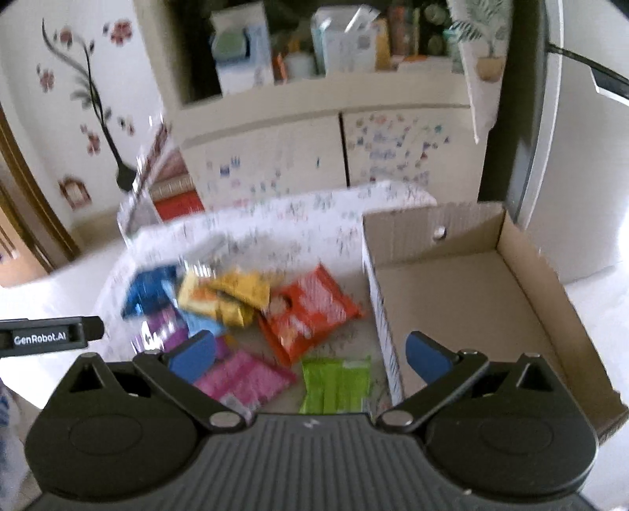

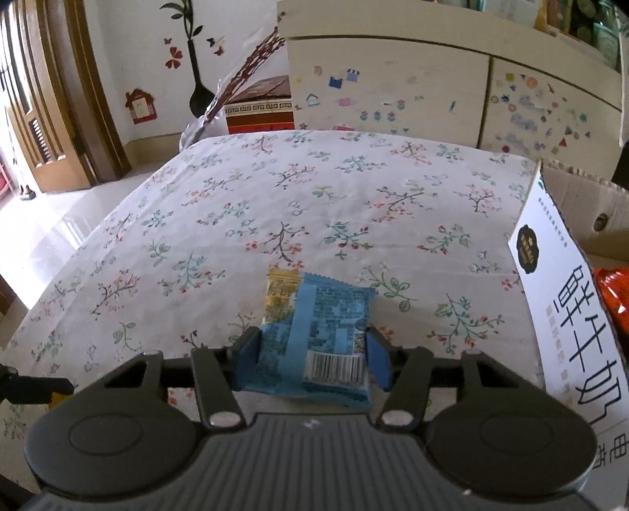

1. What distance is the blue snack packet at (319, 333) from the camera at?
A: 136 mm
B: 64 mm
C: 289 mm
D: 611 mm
A
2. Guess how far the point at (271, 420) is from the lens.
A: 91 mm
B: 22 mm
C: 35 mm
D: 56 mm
D
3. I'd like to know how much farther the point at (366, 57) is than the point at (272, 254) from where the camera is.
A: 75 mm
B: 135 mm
A
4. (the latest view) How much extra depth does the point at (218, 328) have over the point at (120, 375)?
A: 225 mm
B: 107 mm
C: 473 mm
B
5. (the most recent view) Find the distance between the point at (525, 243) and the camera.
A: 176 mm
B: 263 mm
A
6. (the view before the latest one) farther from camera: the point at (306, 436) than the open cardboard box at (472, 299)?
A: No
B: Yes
A
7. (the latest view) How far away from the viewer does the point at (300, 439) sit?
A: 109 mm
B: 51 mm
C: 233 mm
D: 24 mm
B
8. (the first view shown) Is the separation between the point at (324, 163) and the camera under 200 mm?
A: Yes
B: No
B
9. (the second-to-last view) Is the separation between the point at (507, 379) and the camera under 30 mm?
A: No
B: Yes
A
